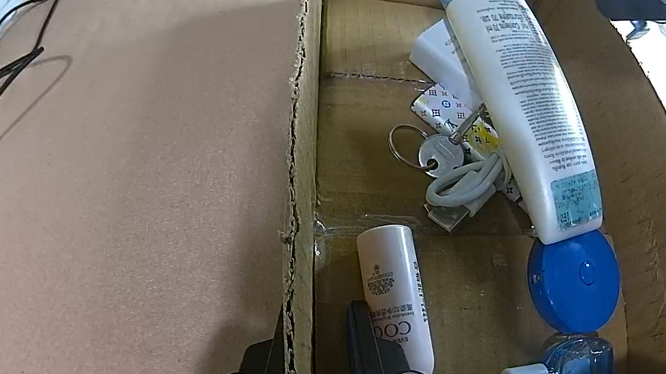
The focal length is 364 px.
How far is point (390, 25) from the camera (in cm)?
19.3
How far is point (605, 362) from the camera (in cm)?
11.3
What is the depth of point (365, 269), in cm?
11.9
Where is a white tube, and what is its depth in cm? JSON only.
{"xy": [394, 295], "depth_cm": 11.2}
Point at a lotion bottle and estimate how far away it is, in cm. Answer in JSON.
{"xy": [527, 95], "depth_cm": 12.2}
